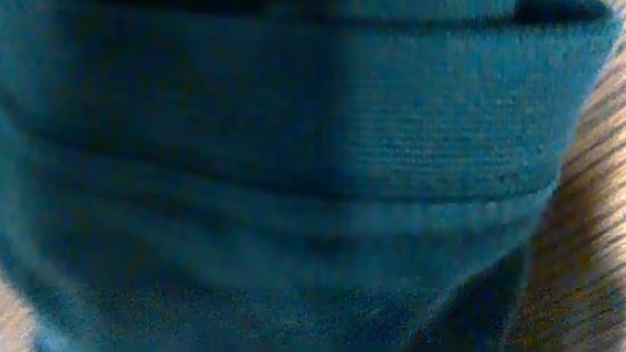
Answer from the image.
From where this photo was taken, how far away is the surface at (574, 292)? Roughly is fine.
It's about 0.11 m away.
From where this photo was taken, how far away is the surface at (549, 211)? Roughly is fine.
It's about 0.10 m away.
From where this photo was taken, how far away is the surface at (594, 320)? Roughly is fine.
It's about 0.11 m away.
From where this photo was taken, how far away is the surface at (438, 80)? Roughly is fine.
It's about 0.07 m away.
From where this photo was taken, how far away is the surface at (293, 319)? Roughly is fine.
It's about 0.08 m away.
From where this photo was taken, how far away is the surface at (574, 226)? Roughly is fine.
It's about 0.10 m away.
